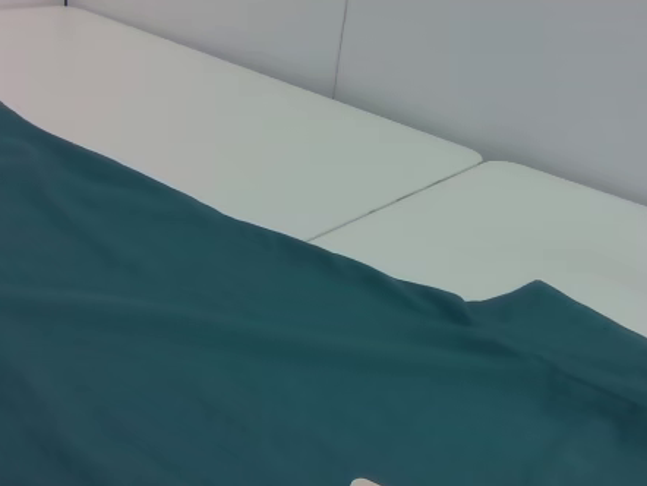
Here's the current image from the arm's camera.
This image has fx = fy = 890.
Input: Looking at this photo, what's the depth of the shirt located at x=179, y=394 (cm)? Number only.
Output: 42
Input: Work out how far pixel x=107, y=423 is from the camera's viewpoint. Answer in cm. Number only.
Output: 40
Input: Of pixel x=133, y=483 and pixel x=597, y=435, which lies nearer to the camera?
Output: pixel x=133, y=483
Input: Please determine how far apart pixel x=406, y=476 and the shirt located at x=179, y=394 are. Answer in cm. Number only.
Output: 11
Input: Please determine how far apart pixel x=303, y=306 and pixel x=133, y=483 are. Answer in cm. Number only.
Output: 18
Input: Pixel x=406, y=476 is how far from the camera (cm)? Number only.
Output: 39
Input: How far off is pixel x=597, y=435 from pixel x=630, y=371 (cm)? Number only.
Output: 8
